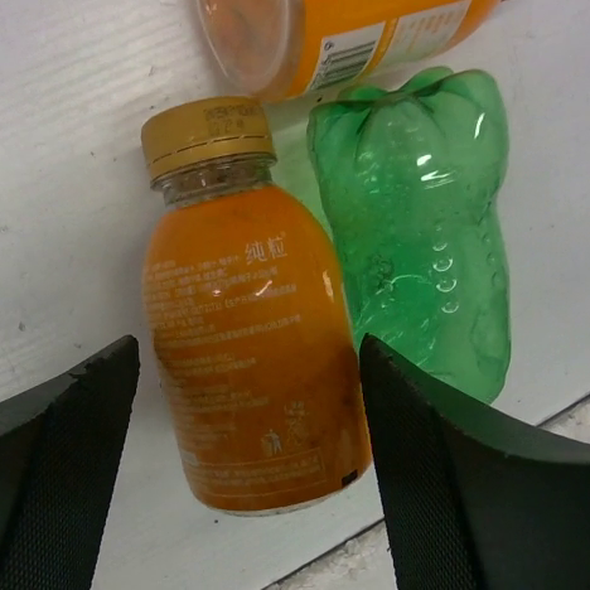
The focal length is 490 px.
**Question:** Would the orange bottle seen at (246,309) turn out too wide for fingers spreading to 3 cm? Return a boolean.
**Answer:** True

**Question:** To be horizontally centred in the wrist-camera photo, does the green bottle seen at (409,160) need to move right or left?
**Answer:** Left

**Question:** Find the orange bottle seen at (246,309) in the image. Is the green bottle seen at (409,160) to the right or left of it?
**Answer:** Right

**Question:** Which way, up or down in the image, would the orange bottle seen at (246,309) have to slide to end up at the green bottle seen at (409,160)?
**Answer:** Up

